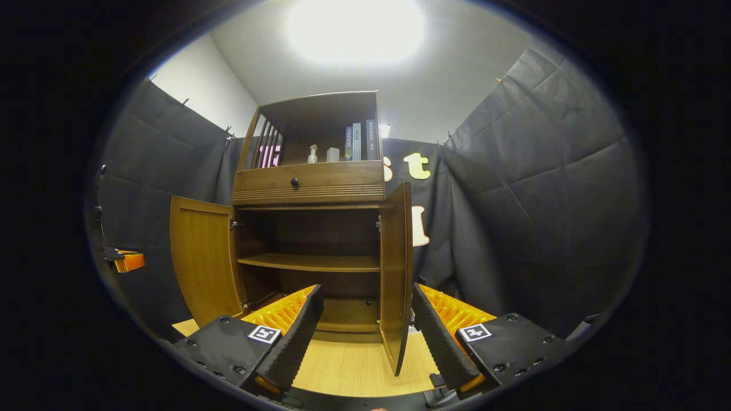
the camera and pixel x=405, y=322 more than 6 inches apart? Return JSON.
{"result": true}
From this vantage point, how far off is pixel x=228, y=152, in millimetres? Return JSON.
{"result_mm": 1081}
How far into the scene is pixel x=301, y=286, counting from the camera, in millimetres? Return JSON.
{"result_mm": 807}
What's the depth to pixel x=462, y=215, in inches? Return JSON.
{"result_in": 43.7}
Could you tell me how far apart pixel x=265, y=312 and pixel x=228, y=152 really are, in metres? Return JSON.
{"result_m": 1.541}
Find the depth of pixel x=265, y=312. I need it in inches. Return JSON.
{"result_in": 3.5}
